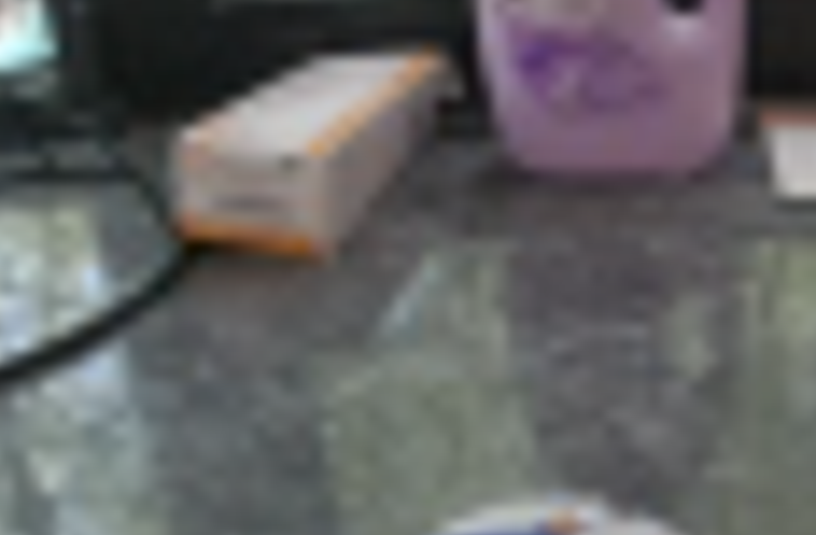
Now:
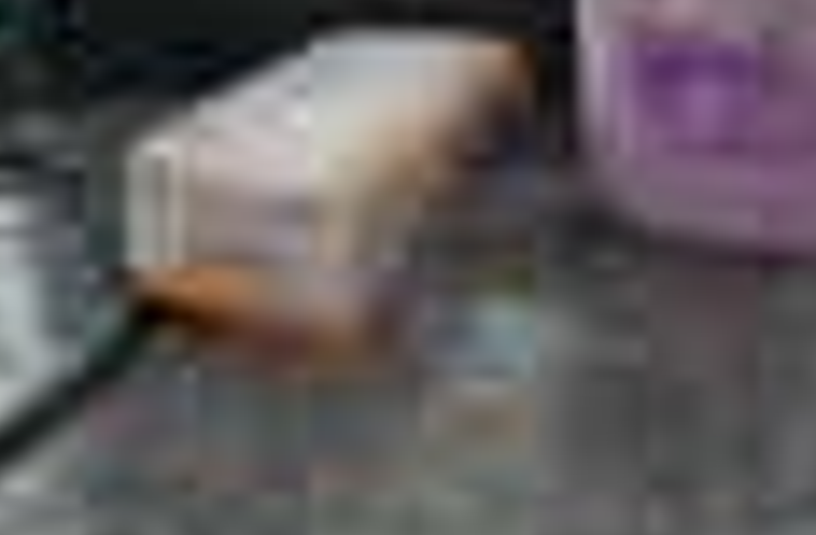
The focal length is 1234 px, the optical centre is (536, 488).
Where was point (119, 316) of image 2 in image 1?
[172, 254]
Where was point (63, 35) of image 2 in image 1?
[117, 77]
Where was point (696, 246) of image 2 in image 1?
[577, 181]
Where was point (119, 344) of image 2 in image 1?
[172, 272]
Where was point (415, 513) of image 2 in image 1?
[368, 342]
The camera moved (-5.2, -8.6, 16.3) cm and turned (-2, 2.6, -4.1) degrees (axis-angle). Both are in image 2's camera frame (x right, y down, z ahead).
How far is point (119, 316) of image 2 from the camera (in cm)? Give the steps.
In image 1: (172, 254)
Lens distortion: too large to triangulate
Estimated depth: about 37.2 cm
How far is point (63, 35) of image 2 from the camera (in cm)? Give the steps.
In image 1: (117, 77)
Lens distortion: too large to triangulate
Estimated depth: about 50.2 cm
